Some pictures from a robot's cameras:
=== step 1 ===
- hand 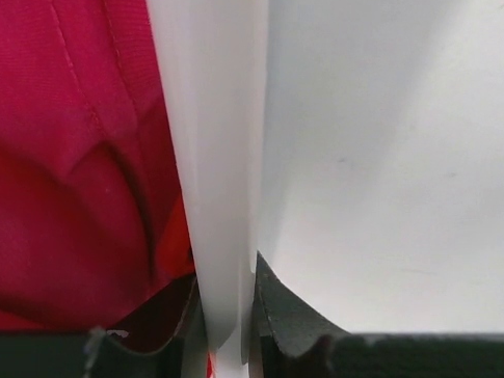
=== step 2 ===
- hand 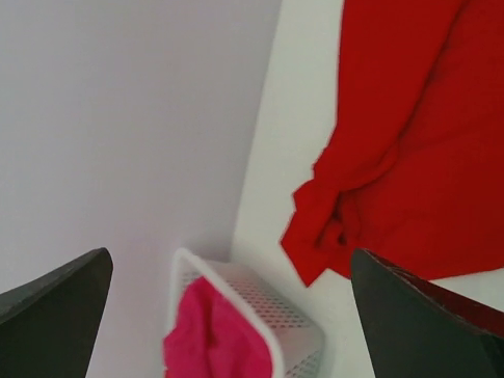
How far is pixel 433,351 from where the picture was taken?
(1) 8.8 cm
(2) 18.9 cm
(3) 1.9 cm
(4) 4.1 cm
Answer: (1) 8.8 cm
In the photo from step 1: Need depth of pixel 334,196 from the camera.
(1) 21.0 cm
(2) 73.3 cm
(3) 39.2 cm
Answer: (1) 21.0 cm
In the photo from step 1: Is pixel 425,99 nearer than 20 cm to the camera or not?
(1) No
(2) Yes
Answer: (2) Yes
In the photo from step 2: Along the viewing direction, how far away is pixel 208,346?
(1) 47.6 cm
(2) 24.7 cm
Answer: (1) 47.6 cm
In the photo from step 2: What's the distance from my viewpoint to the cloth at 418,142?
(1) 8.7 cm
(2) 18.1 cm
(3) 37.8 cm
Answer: (3) 37.8 cm
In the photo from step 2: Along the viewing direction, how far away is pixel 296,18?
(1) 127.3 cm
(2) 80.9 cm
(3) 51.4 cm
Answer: (3) 51.4 cm
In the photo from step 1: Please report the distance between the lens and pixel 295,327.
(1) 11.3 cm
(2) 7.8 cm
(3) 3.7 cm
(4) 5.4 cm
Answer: (2) 7.8 cm
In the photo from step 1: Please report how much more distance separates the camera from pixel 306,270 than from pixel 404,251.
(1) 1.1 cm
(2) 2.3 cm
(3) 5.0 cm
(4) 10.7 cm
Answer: (3) 5.0 cm
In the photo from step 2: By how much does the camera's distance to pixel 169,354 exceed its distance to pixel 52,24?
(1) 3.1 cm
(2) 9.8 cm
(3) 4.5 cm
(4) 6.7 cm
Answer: (2) 9.8 cm
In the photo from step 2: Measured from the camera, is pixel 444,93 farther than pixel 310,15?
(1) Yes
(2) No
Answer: (2) No
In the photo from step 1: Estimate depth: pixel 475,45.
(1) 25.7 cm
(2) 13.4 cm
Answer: (2) 13.4 cm
